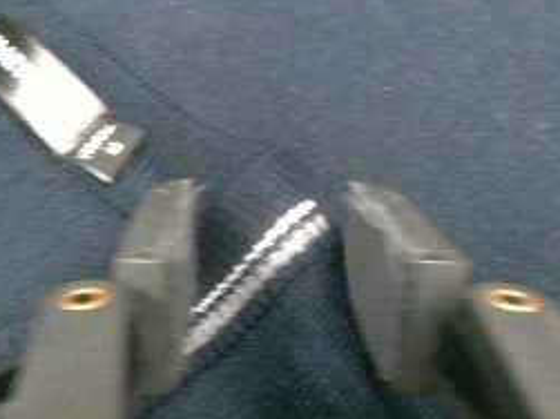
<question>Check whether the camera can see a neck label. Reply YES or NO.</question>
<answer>YES.</answer>
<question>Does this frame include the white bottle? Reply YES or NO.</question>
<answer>NO.</answer>
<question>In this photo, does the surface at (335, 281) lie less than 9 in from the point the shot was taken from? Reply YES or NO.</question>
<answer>YES.</answer>
